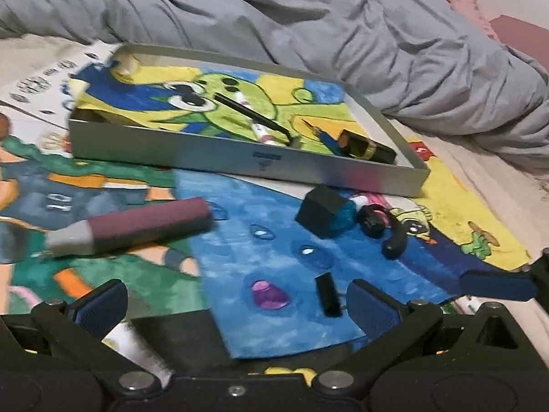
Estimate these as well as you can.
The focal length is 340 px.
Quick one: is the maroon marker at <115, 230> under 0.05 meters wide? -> yes
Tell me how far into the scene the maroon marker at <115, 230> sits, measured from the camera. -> 20.2 centimeters
